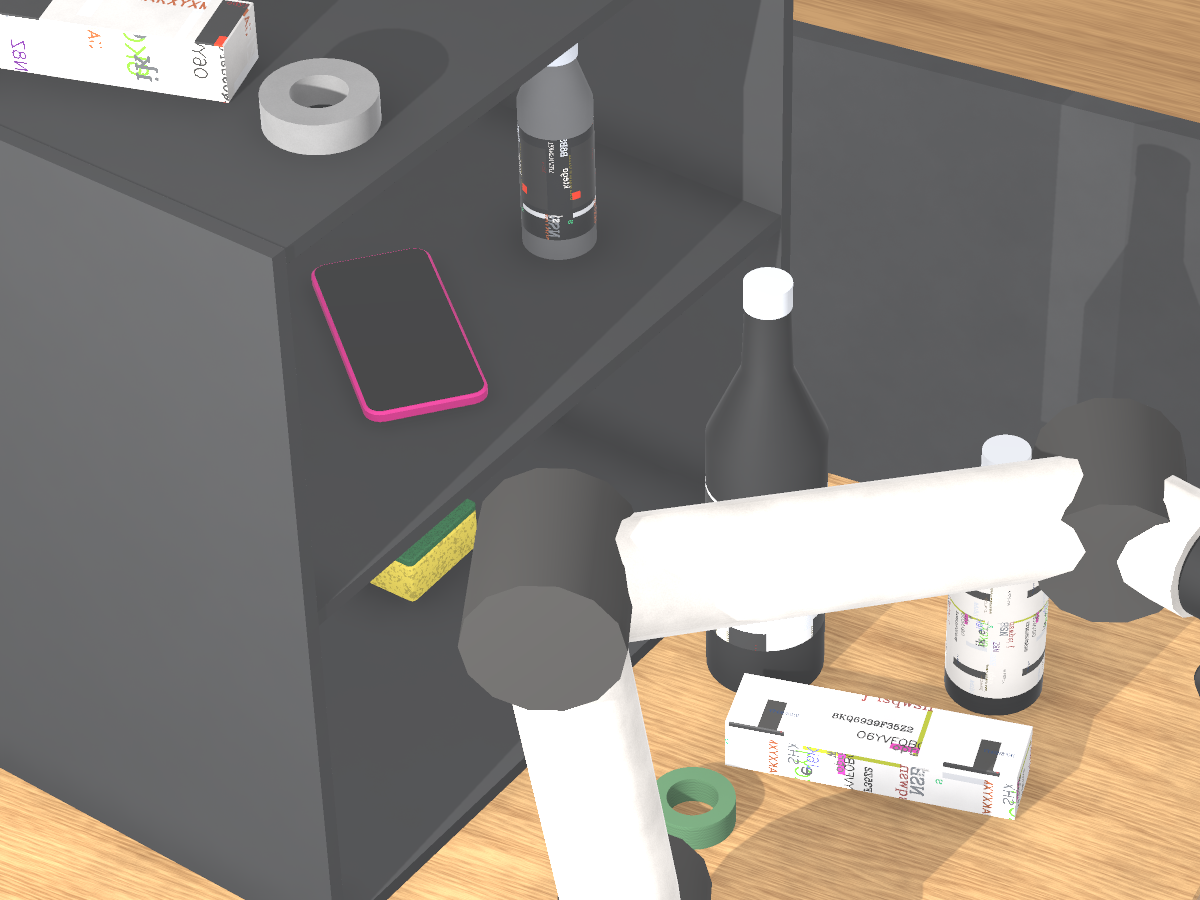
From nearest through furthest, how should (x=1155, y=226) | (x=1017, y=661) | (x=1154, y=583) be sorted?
(x=1154, y=583) < (x=1017, y=661) < (x=1155, y=226)

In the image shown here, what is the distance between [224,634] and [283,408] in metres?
0.201

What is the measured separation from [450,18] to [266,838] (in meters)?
0.499

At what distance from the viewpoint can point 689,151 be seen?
2422 millimetres

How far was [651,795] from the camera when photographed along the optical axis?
6.717 feet

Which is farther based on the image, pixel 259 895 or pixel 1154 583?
pixel 259 895

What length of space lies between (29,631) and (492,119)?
468mm

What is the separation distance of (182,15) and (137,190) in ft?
0.390

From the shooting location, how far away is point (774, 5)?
2.310m

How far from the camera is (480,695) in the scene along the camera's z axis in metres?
2.429

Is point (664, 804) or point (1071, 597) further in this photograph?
point (664, 804)

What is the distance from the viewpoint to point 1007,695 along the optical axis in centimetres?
240.9

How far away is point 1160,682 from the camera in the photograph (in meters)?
2.440

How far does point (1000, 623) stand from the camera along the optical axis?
2370 mm

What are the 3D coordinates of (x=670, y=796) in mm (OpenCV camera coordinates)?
(43, 213, 2353)

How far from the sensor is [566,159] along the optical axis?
2.324m

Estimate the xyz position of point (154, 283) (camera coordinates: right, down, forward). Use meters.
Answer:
(-0.236, -0.088, 2.028)
